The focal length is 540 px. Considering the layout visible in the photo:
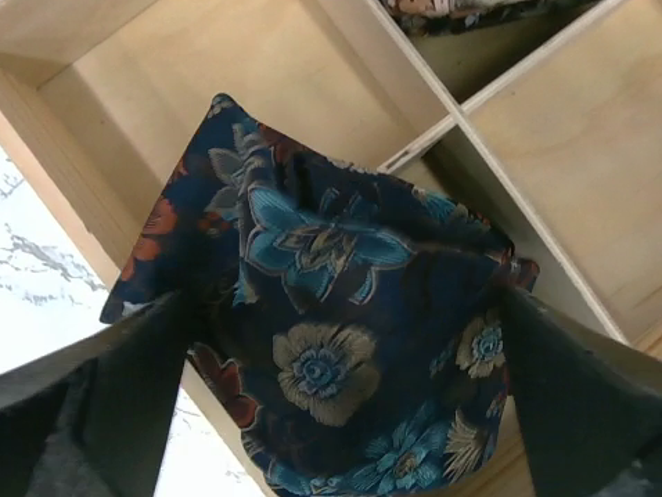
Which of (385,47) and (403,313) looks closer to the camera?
(403,313)

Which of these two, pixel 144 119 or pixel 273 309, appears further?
pixel 144 119

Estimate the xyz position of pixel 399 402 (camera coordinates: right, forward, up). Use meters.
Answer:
(0.017, 0.132, -0.037)

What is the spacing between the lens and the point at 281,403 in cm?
13.2

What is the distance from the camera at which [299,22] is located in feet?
0.673

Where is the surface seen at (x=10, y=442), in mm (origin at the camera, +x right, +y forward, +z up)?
(-42, 73, -25)

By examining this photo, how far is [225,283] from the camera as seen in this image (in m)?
0.135

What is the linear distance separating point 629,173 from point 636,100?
29 mm

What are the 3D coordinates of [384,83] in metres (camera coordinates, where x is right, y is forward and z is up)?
(0.020, 0.197, 0.060)

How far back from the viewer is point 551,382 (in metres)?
0.111

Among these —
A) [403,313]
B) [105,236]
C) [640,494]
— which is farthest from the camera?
[105,236]

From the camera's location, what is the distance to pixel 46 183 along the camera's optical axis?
16.1 cm

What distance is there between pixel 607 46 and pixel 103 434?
8.38 inches

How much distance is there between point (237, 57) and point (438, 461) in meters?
0.157

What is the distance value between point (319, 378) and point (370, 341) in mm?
15

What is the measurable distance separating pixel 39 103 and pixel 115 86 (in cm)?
2.7

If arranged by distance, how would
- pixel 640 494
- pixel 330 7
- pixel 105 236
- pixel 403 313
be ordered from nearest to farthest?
pixel 640 494 → pixel 403 313 → pixel 105 236 → pixel 330 7

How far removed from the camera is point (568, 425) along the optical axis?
0.103 meters

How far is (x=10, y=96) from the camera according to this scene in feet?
0.576

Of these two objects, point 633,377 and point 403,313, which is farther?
point 403,313

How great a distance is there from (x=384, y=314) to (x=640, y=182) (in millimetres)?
140

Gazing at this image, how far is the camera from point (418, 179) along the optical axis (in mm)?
204

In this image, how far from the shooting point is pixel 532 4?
0.172 meters
